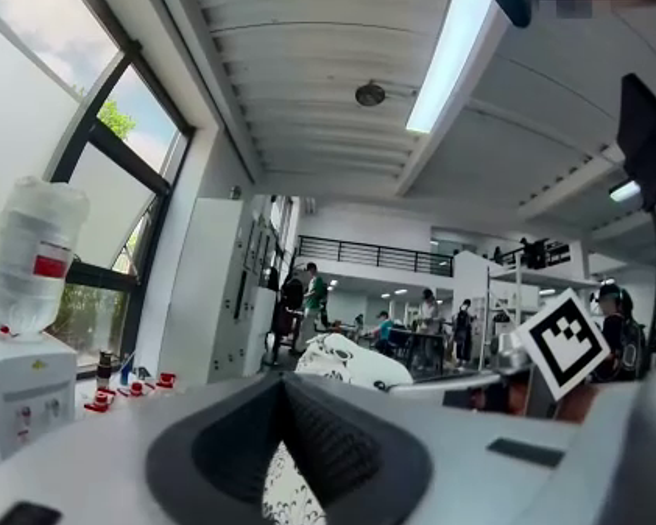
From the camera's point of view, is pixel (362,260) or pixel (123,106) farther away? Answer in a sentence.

When pixel (123,106) and pixel (362,260) are compared by camera distance, the farther is pixel (362,260).

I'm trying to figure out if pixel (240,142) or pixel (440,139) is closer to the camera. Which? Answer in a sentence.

Checking pixel (240,142) against pixel (440,139), the one with less depth is pixel (440,139).

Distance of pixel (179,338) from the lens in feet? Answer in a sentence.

In this image, the depth of pixel (179,338) is roughly 4.6 feet.

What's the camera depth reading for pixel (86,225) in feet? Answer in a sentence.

The distance from the camera to pixel (86,225) is 3.2 feet.

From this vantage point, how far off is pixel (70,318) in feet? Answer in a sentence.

The distance from the camera to pixel (70,318) is 3.0 feet.

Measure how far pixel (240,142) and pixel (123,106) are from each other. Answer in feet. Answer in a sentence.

The distance separating pixel (240,142) and pixel (123,106) is roughly 4.1 feet.

